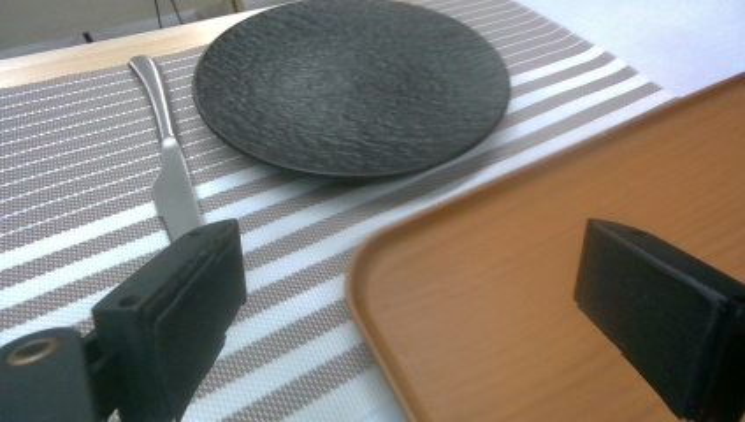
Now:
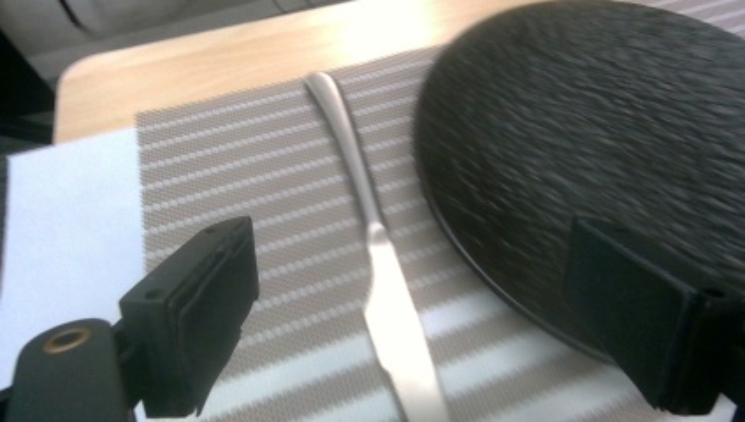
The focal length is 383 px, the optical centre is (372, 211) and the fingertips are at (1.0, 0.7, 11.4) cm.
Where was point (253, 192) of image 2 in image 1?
[76, 132]
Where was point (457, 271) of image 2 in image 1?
[234, 158]
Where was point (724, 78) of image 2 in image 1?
[428, 36]
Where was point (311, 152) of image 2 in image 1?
[129, 105]
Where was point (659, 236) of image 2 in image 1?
[373, 120]
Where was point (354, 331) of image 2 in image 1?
[144, 202]
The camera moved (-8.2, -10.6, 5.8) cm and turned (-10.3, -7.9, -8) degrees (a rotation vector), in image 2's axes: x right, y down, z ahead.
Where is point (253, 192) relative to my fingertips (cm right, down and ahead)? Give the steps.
In image 1: (76, 132)
Lens distortion: small
Corrected for the turn = (76, 132) rotated by (10.3, 7.9, 8) degrees = (155, 31)
Disparity in y = 31 - 192 = -161 px
Pixels from centre = 31 - 211 = -180 px
Depth = (focal length · move down - pixels from centre · move ahead) / disparity = (383 · (-10.6) - (-180) · 5.8) / (-161) = (-4059.8 - (-1044)) / (-161) = -3015.8 / (-161) = 18.7 cm
Right of the camera = (x - centre x) · depth / focal length = (253 - 372) · 18.7 / 383 = -5.8 cm
Down from the camera = (y - centre y) · depth / focal length = (192 - 211) · 18.7 / 383 = -0.9 cm
From the fingertips = (right, down, depth) - fingertips = (-5.8, -0.9, 18.7) - (1.0, 0.7, 11.4) = (-6.8, -1.6, 7.3) cm
Would closing now pinch that exact spot? no
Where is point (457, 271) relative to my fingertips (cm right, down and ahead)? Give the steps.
In image 1: (234, 158)
Lens distortion: small
Corrected for the turn = (234, 158) rotated by (10.3, 7.9, 8) degrees = (300, 73)
Disparity in y = 73 - 271 = -198 px
Pixels from centre = 73 - 211 = -138 px
Depth = (focal length · move down - pixels from centre · move ahead) / disparity = (383 · (-10.6) - (-138) · 5.8) / (-198) = (-4059.8 - (-800.4)) / (-198) = -3259.4 / (-198) = 16.5 cm
Right of the camera = (x - centre x) · depth / focal length = (457 - 372) · 16.5 / 383 = 3.7 cm
Down from the camera = (y - centre y) · depth / focal length = (271 - 211) · 16.5 / 383 = 2.6 cm
From the fingertips = (right, down, depth) - fingertips = (3.7, 2.6, 16.5) - (1.0, 0.7, 11.4) = (2.7, 1.9, 5.1) cm
Would closing now pinch that exact spot? no
